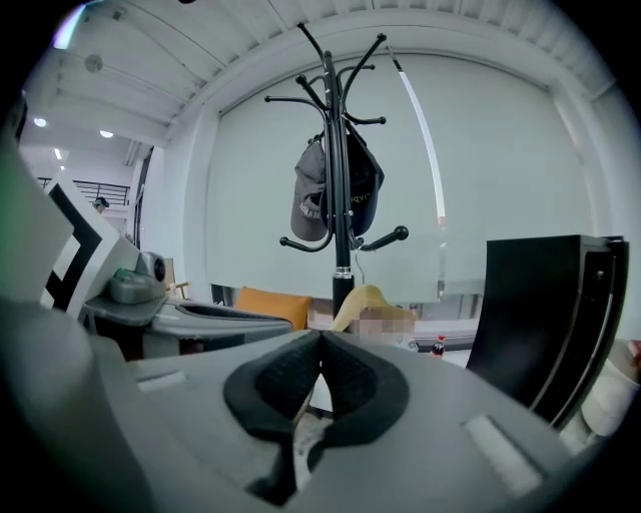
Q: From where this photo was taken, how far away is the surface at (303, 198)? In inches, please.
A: 13.9
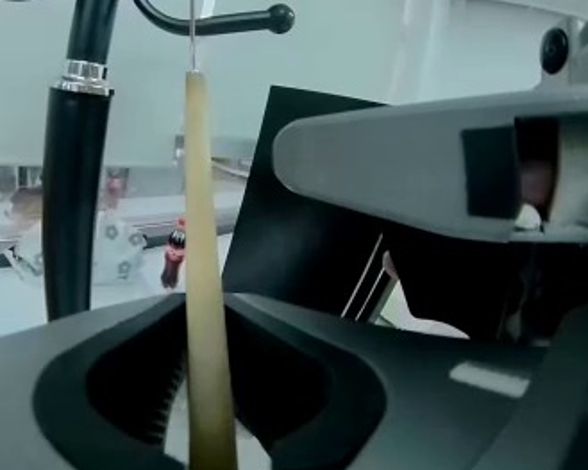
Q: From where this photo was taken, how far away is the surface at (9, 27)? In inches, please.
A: 8.6
